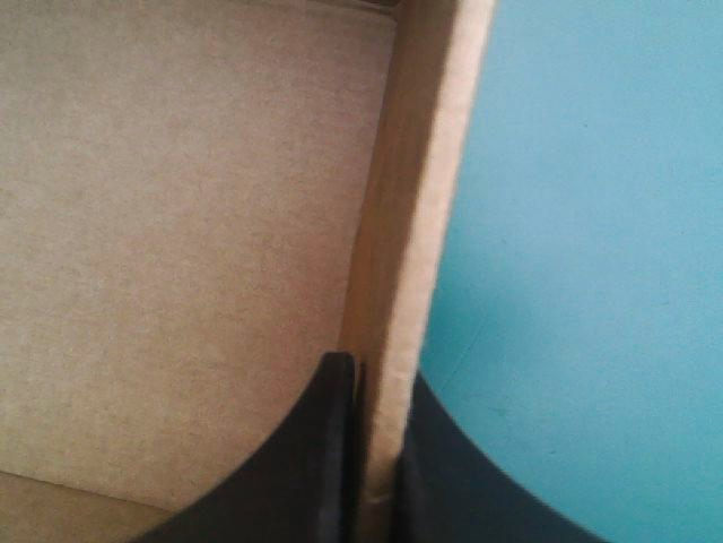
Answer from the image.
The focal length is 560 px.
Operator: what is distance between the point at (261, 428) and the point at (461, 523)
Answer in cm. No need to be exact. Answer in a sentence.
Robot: Between the point at (261, 428) and the point at (461, 523), the distance is 13 centimetres.
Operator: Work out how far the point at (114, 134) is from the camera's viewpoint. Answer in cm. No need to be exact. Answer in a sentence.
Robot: The picture puts the point at (114, 134) at a depth of 18 centimetres.
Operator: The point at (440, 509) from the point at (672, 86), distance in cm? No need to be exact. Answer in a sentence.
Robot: The direct distance between the point at (440, 509) and the point at (672, 86) works out to 16 centimetres.
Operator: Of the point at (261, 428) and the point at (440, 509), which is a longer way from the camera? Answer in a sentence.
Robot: As for the point at (261, 428) and the point at (440, 509), the farther away is the point at (261, 428).
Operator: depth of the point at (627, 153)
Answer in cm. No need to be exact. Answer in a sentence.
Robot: In camera coordinates, the point at (627, 153) has a depth of 18 centimetres.
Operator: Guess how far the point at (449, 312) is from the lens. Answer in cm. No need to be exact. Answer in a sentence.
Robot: The camera is separated from the point at (449, 312) by 18 centimetres.
